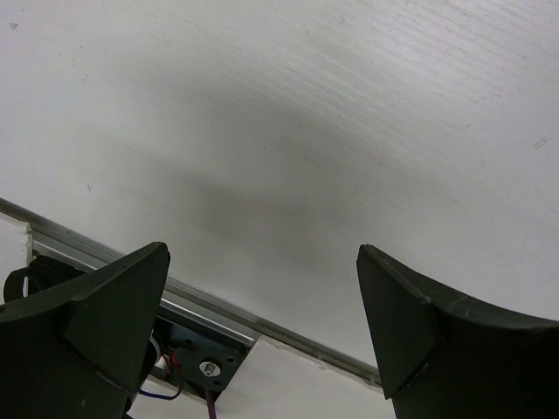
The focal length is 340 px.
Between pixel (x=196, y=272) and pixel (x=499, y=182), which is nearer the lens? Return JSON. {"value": "pixel (x=499, y=182)"}
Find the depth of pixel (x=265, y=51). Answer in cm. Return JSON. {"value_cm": 18.1}
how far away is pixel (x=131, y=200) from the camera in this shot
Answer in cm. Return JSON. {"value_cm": 24.5}
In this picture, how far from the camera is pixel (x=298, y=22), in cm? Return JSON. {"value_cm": 17.2}
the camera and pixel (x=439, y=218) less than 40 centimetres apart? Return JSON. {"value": true}
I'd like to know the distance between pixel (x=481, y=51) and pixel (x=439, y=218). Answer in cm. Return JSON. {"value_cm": 9.4}
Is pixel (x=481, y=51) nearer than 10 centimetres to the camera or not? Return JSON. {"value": false}
